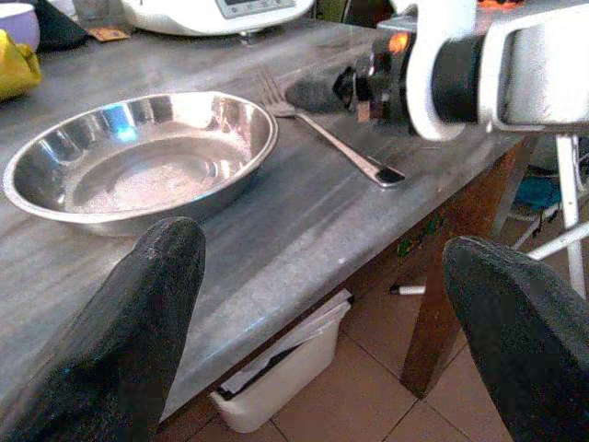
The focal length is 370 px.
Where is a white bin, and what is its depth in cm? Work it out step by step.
Pixel: (248, 410)
Edges: (224, 419), (337, 330)
Span in the image = sqrt((337 - 224)**2 + (419 - 330)**2) = 144 px
True span ~ 27.5 cm
Distance from the camera = focal length * true span / span in the image = 370 * 27.5 / 144 = 70.7 cm
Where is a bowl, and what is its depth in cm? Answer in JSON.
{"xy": [127, 165], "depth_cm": 25.1}
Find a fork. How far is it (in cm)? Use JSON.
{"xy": [381, 174], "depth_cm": 23.1}
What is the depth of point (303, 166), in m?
0.247
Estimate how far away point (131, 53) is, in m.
0.486
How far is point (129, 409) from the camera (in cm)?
6.2
